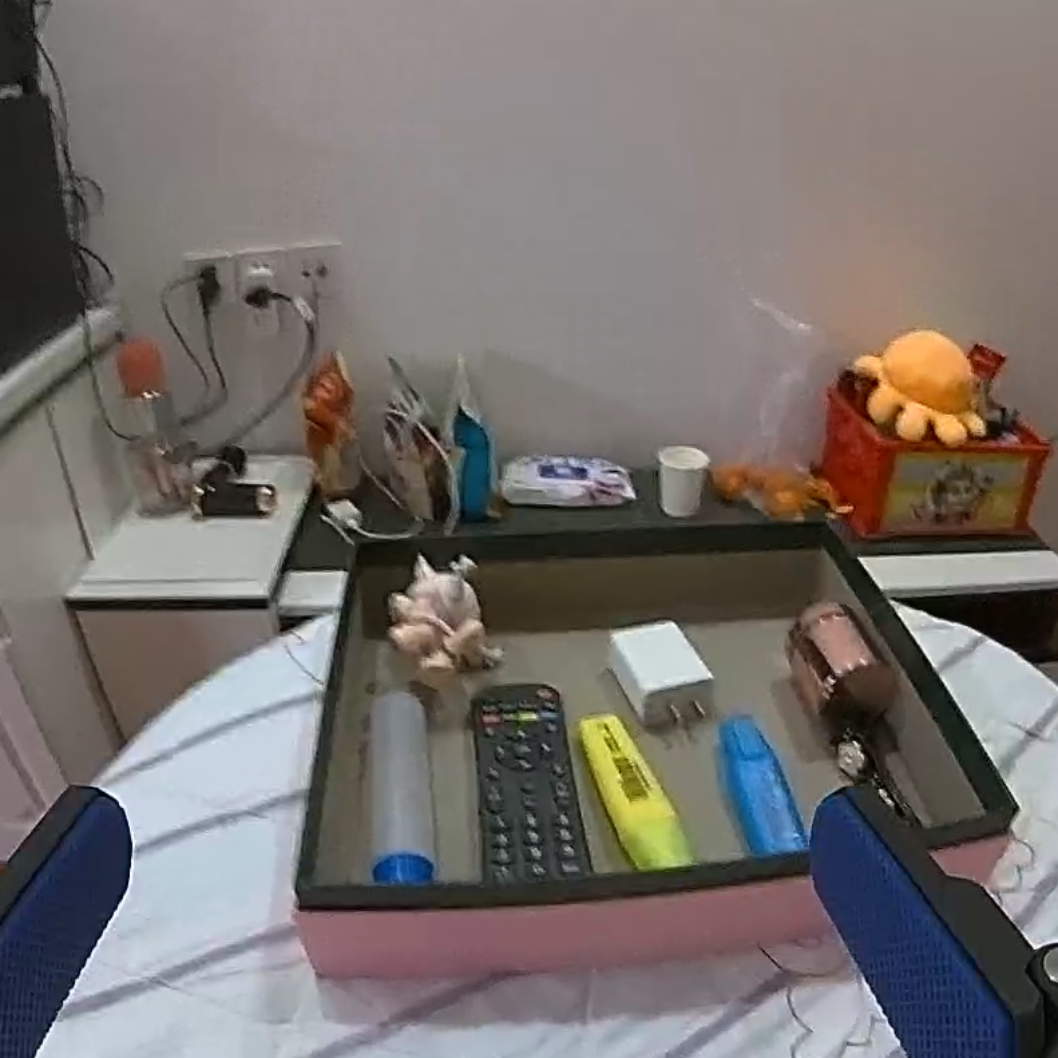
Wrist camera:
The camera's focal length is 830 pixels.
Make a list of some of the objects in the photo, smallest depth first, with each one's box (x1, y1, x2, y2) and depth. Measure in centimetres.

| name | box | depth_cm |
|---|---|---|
| yellow highlighter | [576, 716, 693, 871] | 32.0 |
| black remote control | [472, 683, 591, 884] | 32.8 |
| blue highlighter | [717, 714, 808, 856] | 33.7 |
| clear tube with blue cap | [368, 690, 435, 885] | 33.9 |
| brown cylindrical keychain | [786, 602, 912, 820] | 36.2 |
| white power adapter | [609, 621, 714, 728] | 39.0 |
| small pink plush toy | [388, 556, 502, 679] | 40.6 |
| pink box | [294, 519, 1017, 978] | 46.6 |
| orange octopus plush | [853, 329, 987, 447] | 102.4 |
| white paper cup | [658, 445, 710, 518] | 115.3 |

